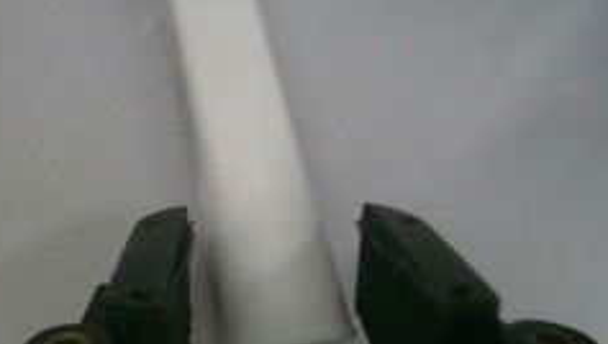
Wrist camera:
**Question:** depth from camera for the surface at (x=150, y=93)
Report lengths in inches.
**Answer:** About 5.1 in from the camera.

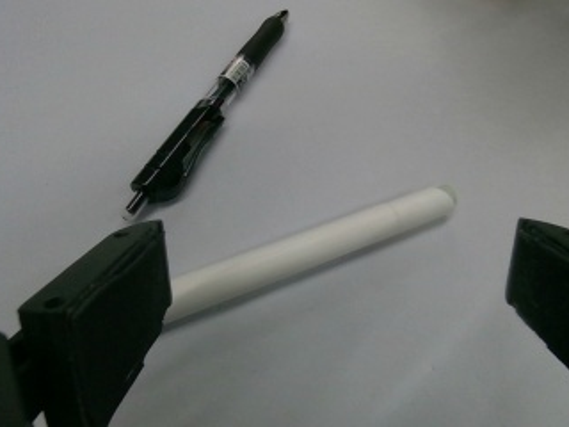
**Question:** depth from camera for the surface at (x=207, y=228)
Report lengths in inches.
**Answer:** About 5.7 in from the camera.

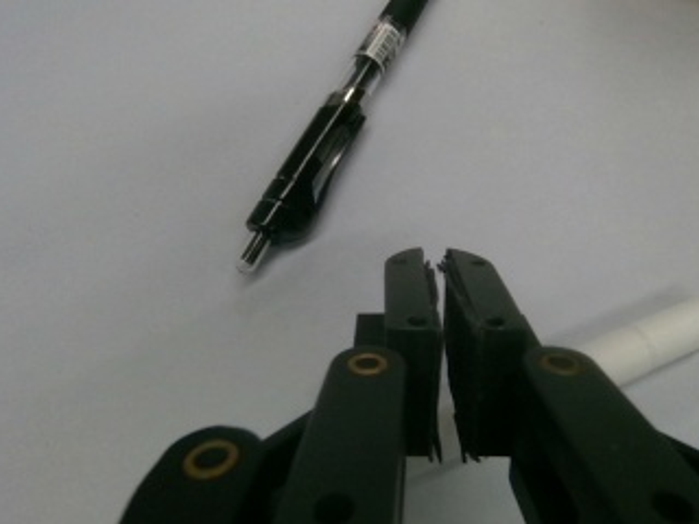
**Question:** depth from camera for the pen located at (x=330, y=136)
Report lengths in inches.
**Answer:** About 5.5 in from the camera.

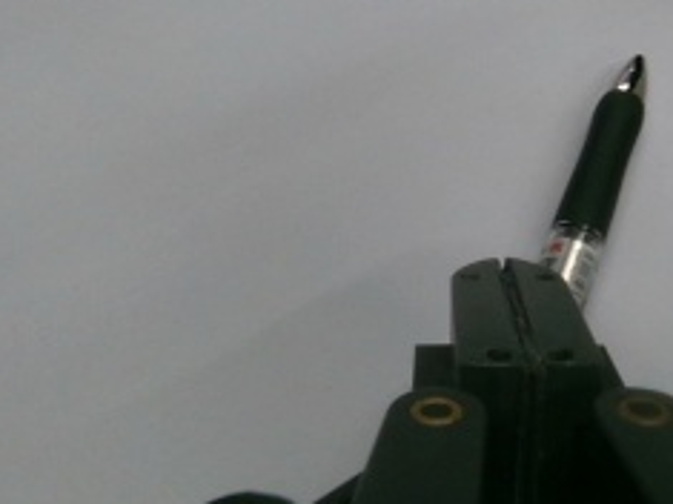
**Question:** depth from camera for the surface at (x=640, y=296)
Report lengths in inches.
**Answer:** About 4.8 in from the camera.

